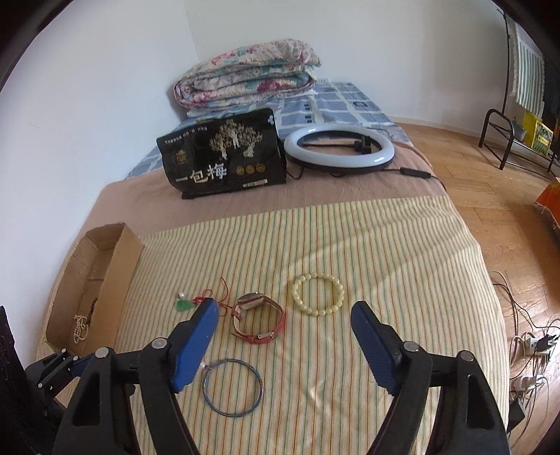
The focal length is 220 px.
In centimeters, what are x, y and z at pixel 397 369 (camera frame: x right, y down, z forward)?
(4.2, 4.6, 6.0)

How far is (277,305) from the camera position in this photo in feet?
0.75

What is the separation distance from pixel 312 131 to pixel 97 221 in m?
0.66

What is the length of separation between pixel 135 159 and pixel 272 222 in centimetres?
78.3

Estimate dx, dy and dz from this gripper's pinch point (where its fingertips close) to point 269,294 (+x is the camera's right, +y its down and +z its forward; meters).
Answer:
(-0.016, 0.026, 0.128)

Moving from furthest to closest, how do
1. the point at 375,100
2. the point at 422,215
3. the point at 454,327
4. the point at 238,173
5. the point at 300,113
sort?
the point at 375,100 → the point at 300,113 → the point at 238,173 → the point at 422,215 → the point at 454,327

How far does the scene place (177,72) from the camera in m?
0.84

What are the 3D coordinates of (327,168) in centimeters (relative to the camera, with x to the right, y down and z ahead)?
(8.3, -13.7, 37.4)

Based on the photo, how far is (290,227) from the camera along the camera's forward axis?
317 millimetres

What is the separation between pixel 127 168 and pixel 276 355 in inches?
34.65

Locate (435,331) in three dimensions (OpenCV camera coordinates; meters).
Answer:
(0.178, 0.103, 0.187)

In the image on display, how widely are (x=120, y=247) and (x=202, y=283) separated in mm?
161

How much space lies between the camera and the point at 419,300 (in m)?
0.21

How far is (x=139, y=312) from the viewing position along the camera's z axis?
26.2 cm

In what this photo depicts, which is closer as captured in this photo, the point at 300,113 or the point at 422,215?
the point at 422,215

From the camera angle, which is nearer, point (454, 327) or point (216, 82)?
point (454, 327)

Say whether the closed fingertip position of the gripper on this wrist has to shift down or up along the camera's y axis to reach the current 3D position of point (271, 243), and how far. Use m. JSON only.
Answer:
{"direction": "up", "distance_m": 0.037}

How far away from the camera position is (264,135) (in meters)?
0.33

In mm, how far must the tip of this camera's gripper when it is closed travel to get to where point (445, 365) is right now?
97

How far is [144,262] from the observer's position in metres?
0.33

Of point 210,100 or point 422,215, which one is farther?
point 210,100

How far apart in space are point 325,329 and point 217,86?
3.707 ft

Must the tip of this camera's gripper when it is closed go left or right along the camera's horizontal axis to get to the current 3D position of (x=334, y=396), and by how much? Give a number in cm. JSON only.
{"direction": "right", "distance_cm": 5.2}

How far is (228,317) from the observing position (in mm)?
244

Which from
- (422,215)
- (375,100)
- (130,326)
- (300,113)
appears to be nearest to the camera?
(130,326)

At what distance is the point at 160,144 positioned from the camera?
0.34m

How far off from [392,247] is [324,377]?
18.7cm
